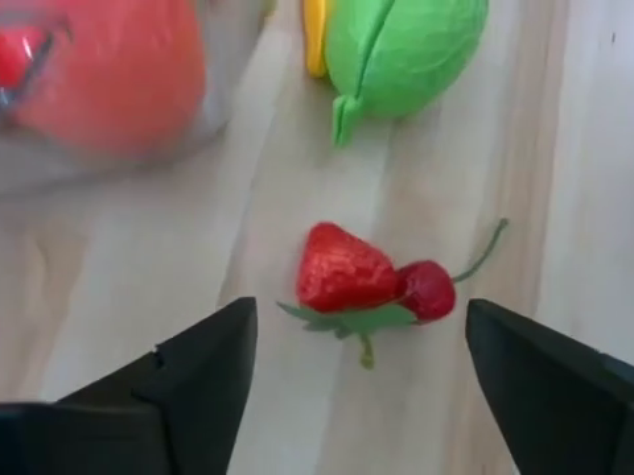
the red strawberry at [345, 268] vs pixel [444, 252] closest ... red strawberry at [345, 268]
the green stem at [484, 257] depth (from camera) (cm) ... 17.0
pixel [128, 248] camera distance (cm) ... 13.7
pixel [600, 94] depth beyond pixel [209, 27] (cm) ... 4.4
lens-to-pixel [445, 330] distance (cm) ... 16.2
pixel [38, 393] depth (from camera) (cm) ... 12.6
